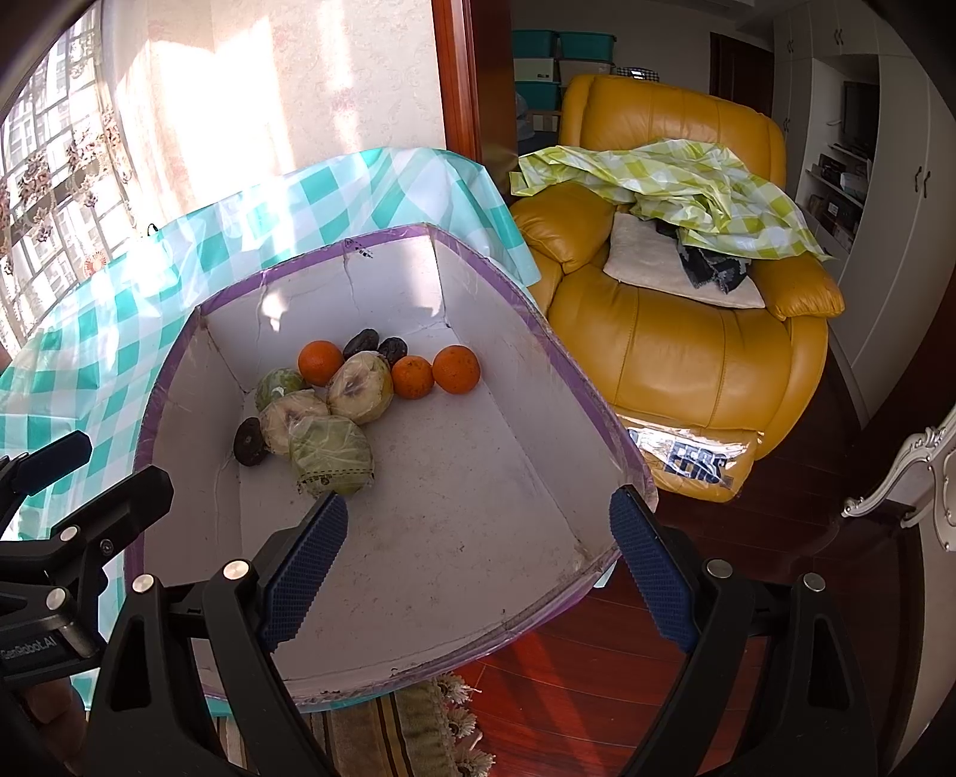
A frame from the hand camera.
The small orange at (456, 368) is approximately 0.039 m in width.
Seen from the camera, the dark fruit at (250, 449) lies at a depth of 0.264 m.
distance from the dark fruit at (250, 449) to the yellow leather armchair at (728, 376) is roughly 0.840 m
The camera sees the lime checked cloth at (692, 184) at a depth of 0.712 m.
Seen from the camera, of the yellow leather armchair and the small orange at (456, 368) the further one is the yellow leather armchair.
